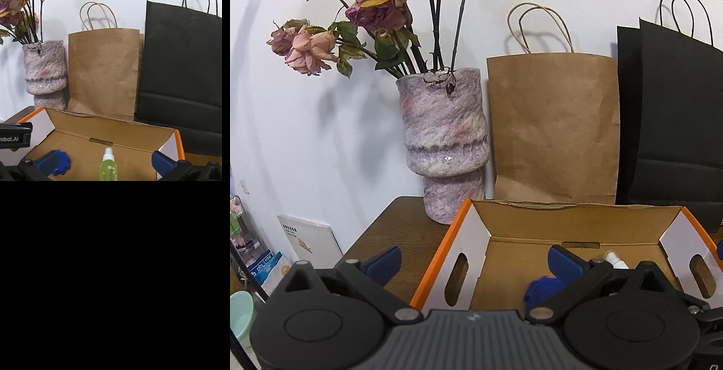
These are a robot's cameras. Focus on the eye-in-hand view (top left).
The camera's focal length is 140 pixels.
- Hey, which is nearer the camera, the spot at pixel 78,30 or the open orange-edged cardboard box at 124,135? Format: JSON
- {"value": "open orange-edged cardboard box at 124,135"}
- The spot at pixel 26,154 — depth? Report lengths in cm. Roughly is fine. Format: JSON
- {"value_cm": 26}
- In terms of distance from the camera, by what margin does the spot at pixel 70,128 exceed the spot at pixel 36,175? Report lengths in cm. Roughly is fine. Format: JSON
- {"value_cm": 29}
